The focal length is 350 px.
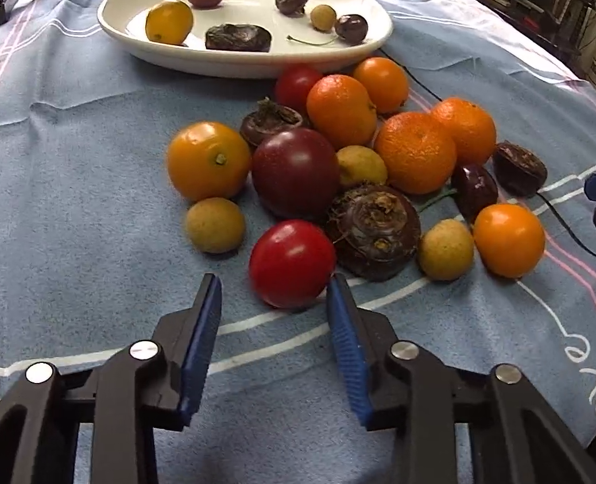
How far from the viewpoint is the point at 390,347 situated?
0.284 feet

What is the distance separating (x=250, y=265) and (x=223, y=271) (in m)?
0.02

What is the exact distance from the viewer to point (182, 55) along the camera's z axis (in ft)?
0.58

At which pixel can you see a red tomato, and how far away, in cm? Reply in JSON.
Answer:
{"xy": [292, 262], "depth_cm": 12.2}

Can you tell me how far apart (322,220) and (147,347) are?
0.09 m

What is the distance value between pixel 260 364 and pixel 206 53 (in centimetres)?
16.6

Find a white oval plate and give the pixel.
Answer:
(138, 35)

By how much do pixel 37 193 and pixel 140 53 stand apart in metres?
0.11

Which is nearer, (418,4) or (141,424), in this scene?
(141,424)

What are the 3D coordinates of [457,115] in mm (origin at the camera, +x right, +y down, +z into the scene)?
(93, -69, 177)

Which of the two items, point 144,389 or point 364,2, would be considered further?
point 364,2

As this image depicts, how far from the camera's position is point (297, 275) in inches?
4.86

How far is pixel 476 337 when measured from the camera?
132mm

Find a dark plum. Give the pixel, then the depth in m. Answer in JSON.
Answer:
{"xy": [295, 172], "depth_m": 0.140}

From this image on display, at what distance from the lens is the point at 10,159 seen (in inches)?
5.99

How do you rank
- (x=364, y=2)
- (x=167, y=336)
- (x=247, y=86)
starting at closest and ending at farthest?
(x=167, y=336) → (x=247, y=86) → (x=364, y=2)

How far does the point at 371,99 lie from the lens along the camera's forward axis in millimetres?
206

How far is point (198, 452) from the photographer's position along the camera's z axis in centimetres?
9.6

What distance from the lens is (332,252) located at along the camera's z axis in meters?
0.13

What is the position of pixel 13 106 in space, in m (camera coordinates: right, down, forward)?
(-0.201, -0.089, 0.175)
